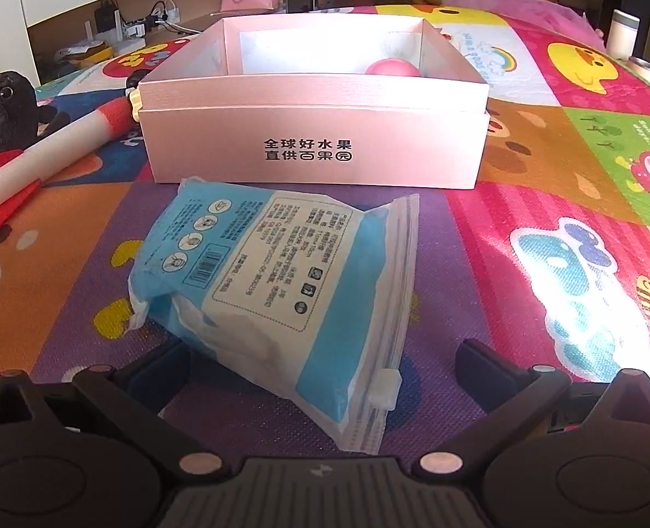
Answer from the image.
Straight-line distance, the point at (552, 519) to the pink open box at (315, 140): 205 mm.
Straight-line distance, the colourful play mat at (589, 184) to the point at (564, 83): 209 mm.
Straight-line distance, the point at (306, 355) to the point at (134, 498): 71 mm.
